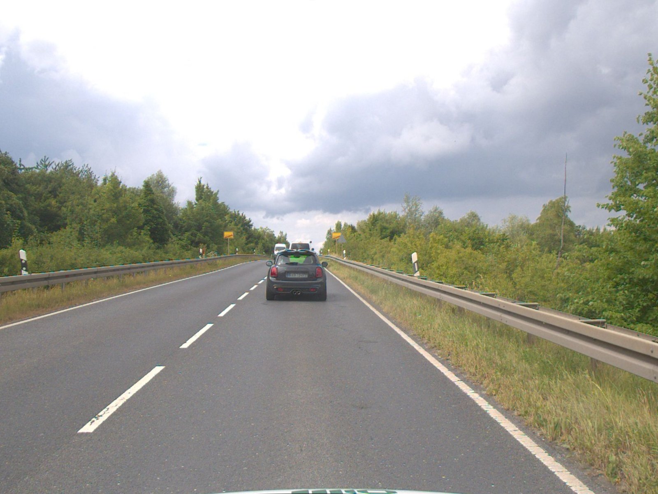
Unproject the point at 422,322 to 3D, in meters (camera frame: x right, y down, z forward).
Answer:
(1.72, 1.33, 12.31)

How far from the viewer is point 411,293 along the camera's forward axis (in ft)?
56.0

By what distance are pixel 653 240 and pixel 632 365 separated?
5491 millimetres

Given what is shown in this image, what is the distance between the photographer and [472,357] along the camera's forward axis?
8478 mm

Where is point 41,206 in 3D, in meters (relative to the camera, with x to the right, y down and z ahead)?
(-29.67, -3.97, 67.67)

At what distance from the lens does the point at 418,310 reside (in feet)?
44.9

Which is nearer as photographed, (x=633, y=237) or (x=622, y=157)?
(x=633, y=237)

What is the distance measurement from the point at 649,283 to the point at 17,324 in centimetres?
1094

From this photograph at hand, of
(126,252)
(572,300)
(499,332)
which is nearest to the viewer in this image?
(499,332)

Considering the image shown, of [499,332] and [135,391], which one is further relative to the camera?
[499,332]

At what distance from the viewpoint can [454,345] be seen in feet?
31.7

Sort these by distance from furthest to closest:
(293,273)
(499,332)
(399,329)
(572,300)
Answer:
(293,273)
(399,329)
(572,300)
(499,332)

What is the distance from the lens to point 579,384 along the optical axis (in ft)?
21.3

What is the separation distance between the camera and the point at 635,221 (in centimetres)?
992

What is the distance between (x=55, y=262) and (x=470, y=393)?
2015 centimetres

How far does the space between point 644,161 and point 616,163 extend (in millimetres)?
398

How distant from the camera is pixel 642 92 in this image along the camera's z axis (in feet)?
36.6

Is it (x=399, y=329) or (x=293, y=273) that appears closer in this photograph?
(x=399, y=329)

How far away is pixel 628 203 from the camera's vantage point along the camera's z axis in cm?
1026

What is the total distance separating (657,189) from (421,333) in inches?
169

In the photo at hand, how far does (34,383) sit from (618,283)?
8734 mm

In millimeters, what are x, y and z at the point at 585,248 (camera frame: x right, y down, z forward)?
(4291, 22, 11236)

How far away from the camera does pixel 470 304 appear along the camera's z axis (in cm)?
1100
